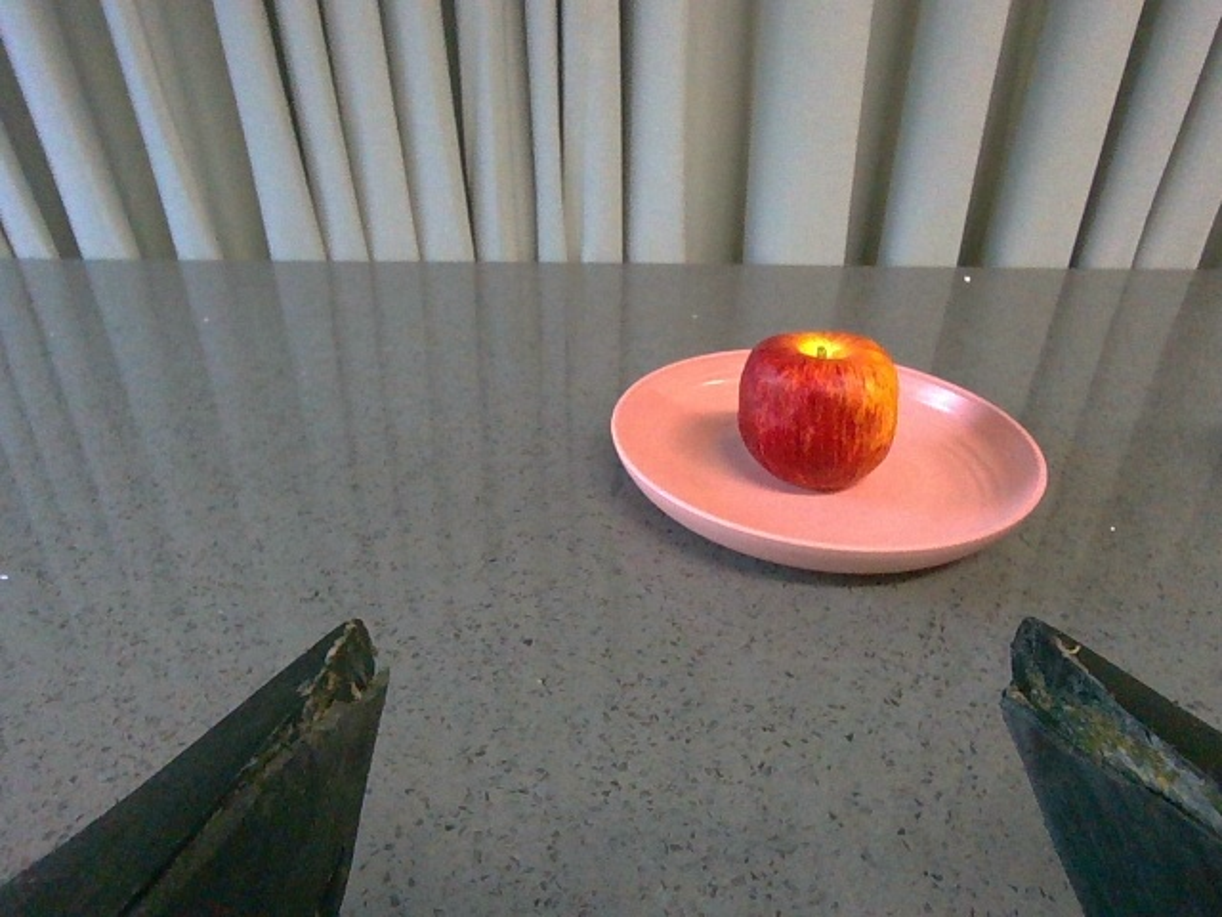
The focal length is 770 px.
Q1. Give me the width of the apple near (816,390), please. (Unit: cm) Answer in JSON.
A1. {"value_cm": 6.6}

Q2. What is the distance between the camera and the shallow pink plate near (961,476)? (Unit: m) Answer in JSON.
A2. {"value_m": 0.354}

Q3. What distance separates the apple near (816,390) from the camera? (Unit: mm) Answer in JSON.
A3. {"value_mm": 315}

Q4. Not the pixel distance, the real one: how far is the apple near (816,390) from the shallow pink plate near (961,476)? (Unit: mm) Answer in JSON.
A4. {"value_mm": 95}

